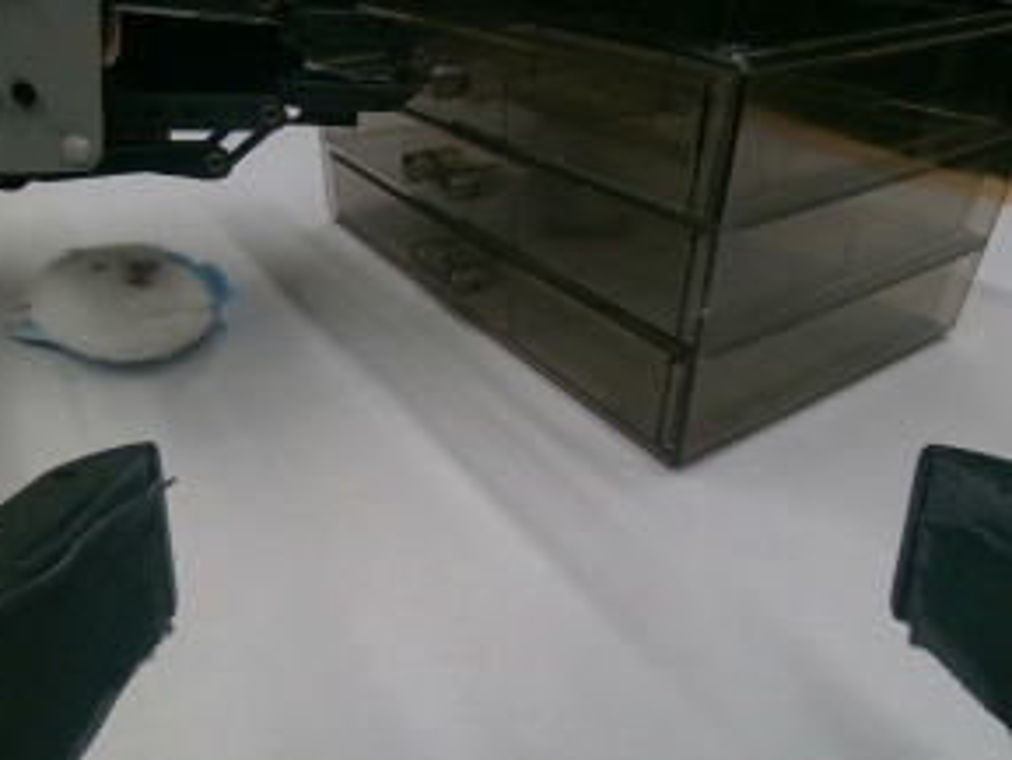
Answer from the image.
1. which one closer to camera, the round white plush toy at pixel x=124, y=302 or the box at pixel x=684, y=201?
box
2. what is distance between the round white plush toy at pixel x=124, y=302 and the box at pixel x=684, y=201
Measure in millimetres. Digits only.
176
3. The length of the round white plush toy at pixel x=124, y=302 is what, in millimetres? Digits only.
59
